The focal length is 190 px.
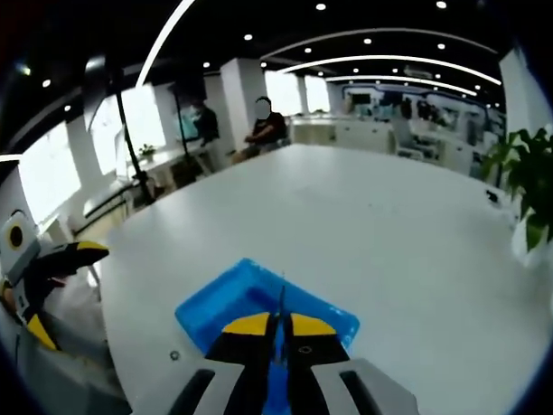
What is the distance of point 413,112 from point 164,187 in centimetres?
557.0

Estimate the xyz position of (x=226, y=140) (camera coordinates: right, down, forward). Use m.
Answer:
(-1.189, -1.608, 4.273)

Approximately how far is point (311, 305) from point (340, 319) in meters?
0.036

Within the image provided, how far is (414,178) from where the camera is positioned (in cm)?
53.8

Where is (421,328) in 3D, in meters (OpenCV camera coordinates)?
(0.183, 0.147, 0.151)

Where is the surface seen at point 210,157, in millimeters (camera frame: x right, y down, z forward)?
(-806, -623, 2221)

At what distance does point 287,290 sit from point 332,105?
673.7cm

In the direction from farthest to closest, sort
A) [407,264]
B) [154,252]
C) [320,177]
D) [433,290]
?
[320,177] → [154,252] → [407,264] → [433,290]

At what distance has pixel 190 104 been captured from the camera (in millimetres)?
1548

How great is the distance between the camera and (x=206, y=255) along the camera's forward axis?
343 mm

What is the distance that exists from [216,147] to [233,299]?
227.6 cm

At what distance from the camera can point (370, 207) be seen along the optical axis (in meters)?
0.415

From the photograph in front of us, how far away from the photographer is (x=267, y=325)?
3.19 inches

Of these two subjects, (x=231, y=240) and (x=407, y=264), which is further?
(x=231, y=240)

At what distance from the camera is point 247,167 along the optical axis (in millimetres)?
847

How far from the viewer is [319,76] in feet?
17.088

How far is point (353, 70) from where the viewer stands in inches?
172.99

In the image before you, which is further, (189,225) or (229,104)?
(229,104)

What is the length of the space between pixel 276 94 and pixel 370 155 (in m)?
4.638

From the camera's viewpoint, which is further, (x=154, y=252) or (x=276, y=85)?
(x=276, y=85)

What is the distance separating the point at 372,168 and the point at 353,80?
6174 millimetres

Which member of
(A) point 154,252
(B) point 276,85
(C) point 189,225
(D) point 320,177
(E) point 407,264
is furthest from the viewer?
(B) point 276,85

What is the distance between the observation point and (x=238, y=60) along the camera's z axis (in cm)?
298.2
